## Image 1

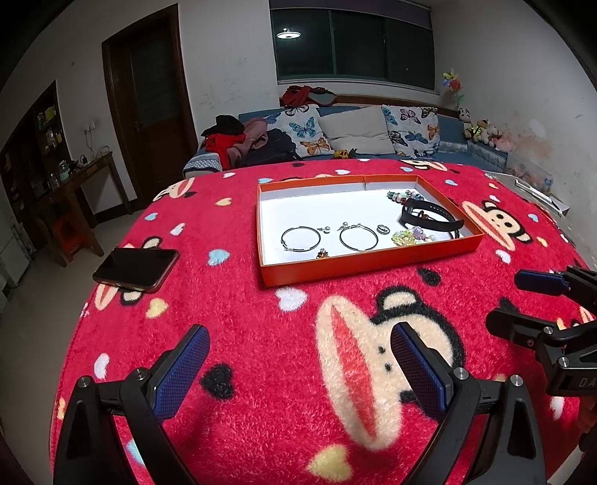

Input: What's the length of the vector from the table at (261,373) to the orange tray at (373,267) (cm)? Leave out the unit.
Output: 15.8
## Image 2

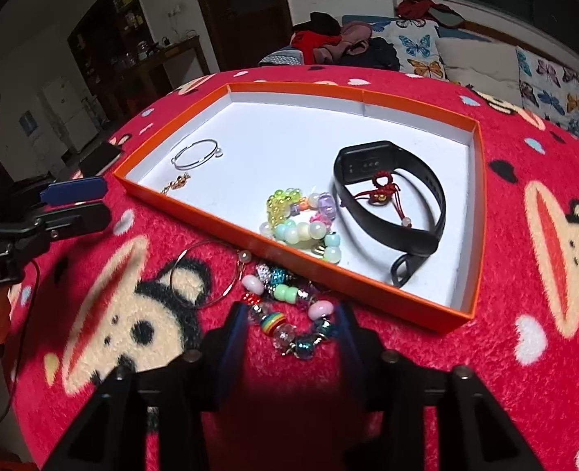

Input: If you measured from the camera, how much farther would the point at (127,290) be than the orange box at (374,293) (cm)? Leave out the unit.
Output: 4.8
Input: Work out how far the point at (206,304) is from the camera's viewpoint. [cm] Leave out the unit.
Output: 13.6
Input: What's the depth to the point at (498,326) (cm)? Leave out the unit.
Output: 9.7
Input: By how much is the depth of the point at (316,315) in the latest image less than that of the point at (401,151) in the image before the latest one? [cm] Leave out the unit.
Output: 150.4
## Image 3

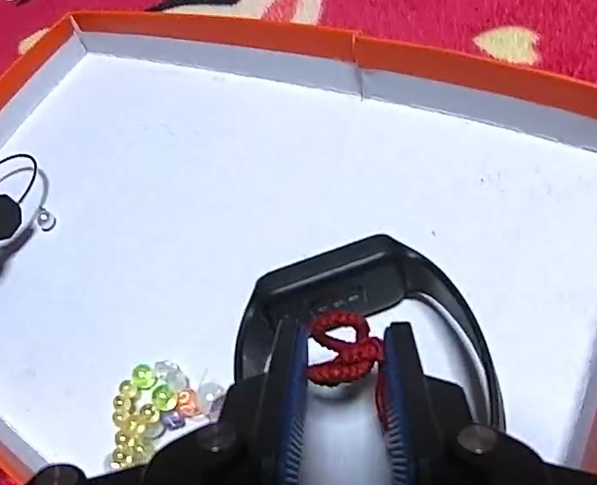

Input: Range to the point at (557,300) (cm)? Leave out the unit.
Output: 14.6
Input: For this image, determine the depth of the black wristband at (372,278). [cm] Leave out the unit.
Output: 14.4
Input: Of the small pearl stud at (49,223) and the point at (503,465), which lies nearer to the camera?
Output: point at (503,465)
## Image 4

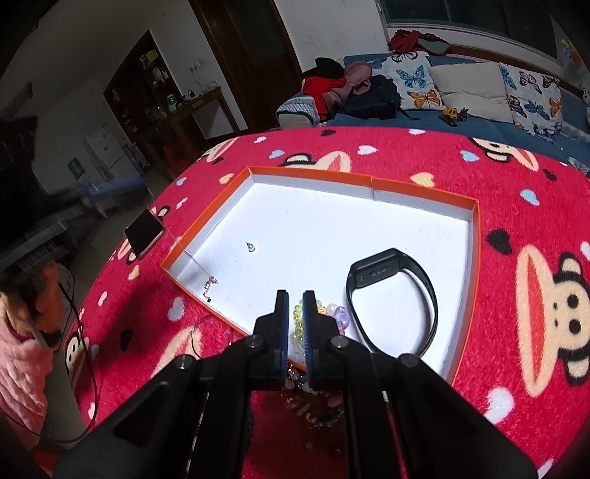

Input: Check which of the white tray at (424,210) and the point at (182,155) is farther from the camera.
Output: point at (182,155)
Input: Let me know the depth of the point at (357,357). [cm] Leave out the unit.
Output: 7.1
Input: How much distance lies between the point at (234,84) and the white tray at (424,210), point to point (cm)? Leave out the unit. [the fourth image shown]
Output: 253.2
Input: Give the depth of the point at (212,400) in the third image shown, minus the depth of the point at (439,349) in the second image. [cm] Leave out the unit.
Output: 5.1
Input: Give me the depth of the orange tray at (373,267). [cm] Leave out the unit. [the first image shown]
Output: 24.2
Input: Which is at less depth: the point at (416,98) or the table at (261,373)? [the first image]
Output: table at (261,373)
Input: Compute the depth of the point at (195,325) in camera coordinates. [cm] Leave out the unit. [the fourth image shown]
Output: 20.6
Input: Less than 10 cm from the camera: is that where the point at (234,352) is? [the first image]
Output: No.
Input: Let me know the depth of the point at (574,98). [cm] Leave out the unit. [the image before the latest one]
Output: 16.0
